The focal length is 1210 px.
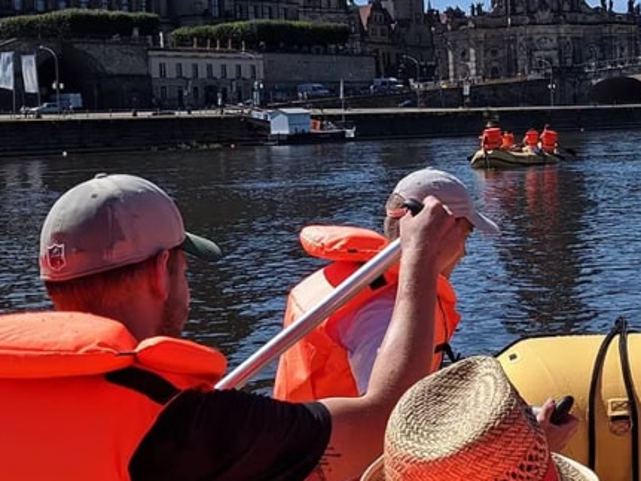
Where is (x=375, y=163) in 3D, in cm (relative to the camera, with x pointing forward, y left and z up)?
(4848, -221, 310)

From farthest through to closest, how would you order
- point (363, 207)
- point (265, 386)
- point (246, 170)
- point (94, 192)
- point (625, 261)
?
point (246, 170)
point (363, 207)
point (625, 261)
point (265, 386)
point (94, 192)

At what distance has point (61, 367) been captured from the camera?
94.4 inches

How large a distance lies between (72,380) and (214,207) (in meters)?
27.7

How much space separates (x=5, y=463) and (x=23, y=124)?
5943cm

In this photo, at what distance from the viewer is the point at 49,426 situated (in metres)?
2.44

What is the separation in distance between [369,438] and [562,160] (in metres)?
44.3

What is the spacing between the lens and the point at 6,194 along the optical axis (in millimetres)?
35839

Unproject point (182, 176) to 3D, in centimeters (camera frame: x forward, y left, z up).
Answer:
(4226, 468, 220)

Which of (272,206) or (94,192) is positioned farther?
(272,206)

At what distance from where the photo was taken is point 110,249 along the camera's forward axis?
9.33ft

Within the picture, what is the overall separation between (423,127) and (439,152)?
734 inches

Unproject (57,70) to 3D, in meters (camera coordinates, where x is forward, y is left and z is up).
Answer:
(76.45, 16.01, 10.43)

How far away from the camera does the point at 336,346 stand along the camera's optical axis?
4311 mm

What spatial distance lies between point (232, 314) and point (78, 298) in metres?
11.8

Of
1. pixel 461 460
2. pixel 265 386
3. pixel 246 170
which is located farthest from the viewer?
pixel 246 170

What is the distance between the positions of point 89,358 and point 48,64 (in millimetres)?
80295

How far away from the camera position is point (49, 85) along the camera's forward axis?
80337 millimetres

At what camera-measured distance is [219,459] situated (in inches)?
94.6

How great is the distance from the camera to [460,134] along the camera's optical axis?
242 ft

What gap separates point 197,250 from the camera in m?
3.42

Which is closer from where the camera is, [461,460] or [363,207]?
[461,460]

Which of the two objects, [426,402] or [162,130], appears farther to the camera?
[162,130]
